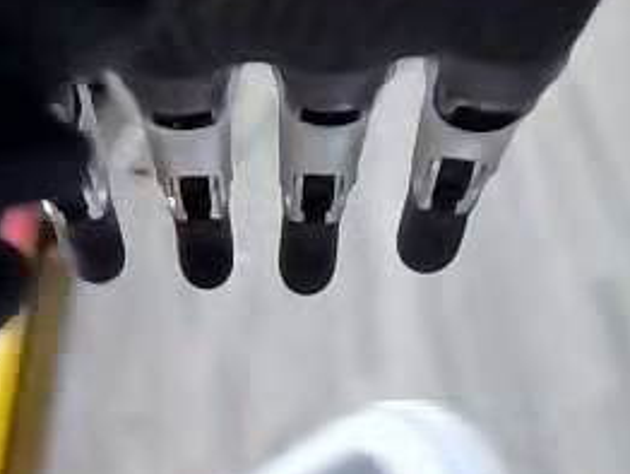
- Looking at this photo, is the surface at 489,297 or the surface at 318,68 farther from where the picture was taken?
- the surface at 489,297
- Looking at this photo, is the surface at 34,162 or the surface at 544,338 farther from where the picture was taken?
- the surface at 544,338
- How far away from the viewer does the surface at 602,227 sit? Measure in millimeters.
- 935 millimetres
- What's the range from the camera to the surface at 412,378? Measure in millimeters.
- 1023 millimetres
